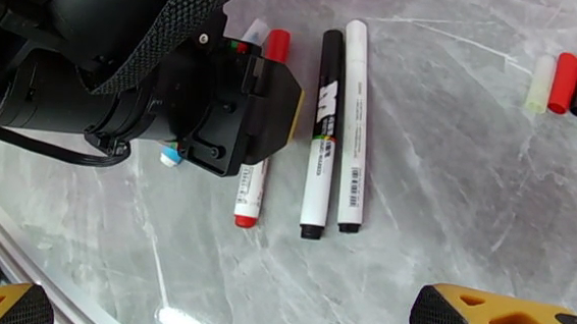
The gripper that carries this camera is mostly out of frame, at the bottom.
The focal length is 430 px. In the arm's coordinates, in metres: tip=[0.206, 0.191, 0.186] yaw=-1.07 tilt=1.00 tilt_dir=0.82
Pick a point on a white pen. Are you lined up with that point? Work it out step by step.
White pen: pixel (352, 163)
Where the gripper would land, going straight down: (363, 295)
Error right in the picture ≈ 0.001 m
Error up in the picture ≈ 0.083 m
Picture right, in the arm's axes = (cos(yaw), sin(yaw)) = (cos(-1.07), sin(-1.07)) = (0.480, -0.877)
Picture up, in the arm's axes = (-sin(yaw), cos(yaw)) = (0.877, 0.480)
Move = error right × picture right + error up × picture up = 0.001 × (0.480, -0.877) + 0.083 × (0.877, 0.480) = (0.073, 0.039) m
New position = tip + move = (0.206, 0.191) + (0.073, 0.039) = (0.279, 0.230) m
Length of the move = √(0.073² + 0.039²) = 0.083 m
Lined up (within 0.02 m)? 0.083 ≥ 0.02, so no
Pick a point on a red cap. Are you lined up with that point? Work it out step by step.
Red cap: pixel (568, 68)
Where the gripper would land, going straight down: (363, 295)
Error right in the picture ≈ 0.160 m
Error up in the picture ≈ 0.114 m
Picture right, in the arm's axes = (cos(yaw), sin(yaw)) = (cos(-1.07), sin(-1.07)) = (0.480, -0.877)
Picture up, in the arm's axes = (-sin(yaw), cos(yaw)) = (0.877, 0.480)
Move = error right × picture right + error up × picture up = 0.160 × (0.480, -0.877) + 0.114 × (0.877, 0.480) = (0.177, -0.086) m
New position = tip + move = (0.206, 0.191) + (0.177, -0.086) = (0.383, 0.105) m
Length of the move = √(0.177² + (-0.086)²) = 0.197 m
Lined up (within 0.02 m)? 0.197 ≥ 0.02, so no
